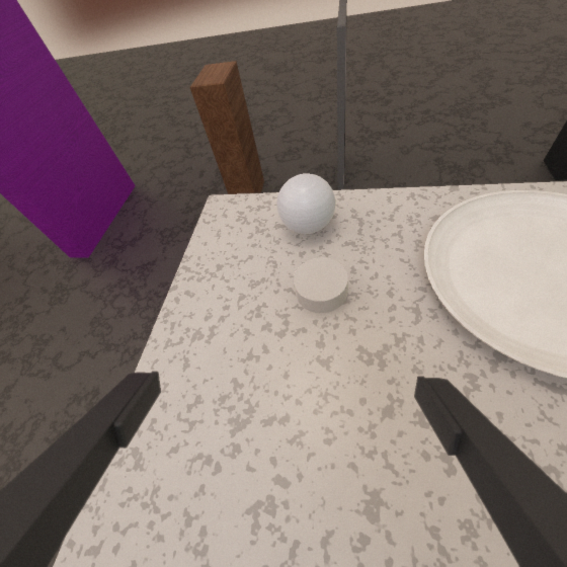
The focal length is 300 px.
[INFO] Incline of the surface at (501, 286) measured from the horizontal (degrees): 0
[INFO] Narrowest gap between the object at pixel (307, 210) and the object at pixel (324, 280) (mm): 39
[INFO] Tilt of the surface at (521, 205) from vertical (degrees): 65
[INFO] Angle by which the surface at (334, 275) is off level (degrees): 0
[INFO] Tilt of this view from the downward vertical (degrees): 37
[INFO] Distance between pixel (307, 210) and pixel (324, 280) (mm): 79
